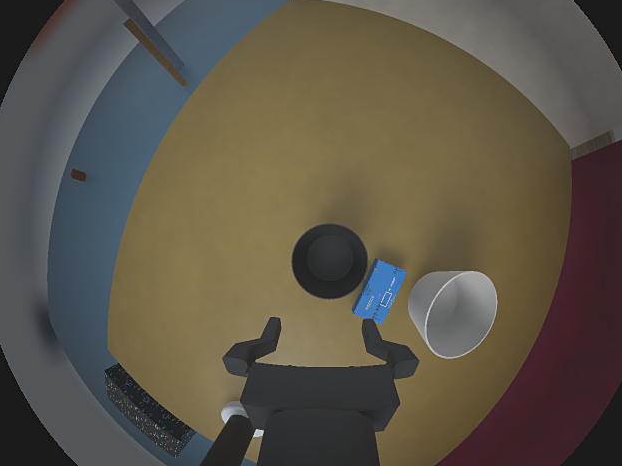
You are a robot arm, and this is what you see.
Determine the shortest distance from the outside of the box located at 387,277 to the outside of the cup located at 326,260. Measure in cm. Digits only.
2.2
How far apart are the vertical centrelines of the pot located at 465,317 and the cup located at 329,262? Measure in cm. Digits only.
16.9
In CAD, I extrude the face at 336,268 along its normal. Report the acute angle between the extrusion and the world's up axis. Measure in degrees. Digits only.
0
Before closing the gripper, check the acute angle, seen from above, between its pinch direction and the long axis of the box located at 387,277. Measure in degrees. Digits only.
67
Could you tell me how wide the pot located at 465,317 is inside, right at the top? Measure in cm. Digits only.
10.2
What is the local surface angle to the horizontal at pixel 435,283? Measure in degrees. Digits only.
83
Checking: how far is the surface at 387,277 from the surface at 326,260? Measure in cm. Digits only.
8.2
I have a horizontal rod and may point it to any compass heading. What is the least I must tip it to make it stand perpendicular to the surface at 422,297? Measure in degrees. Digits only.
7
